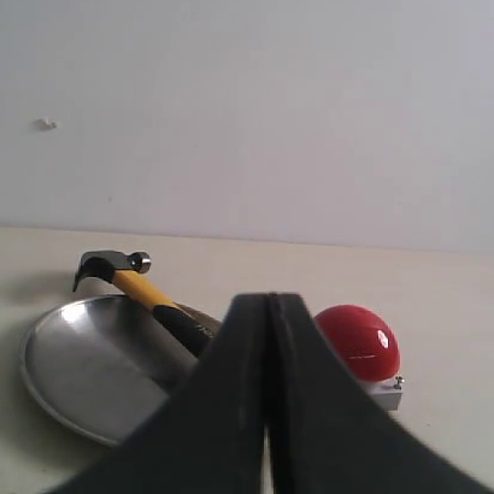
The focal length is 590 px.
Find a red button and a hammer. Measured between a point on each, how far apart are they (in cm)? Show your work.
Red button: at (359, 336), depth ≈ 52.5 cm
Hammer: at (121, 270), depth ≈ 57.5 cm
Gap in the image plane ≈ 22.9 cm
Depth gap = 57.5 - 52.5 = 5.0 cm
Distance = √(gap in the image plane² + depth gap²) = √(22.9² + 5.0²) = 23.4 cm
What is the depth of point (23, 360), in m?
0.446
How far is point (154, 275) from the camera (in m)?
0.658
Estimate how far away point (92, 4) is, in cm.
60.8
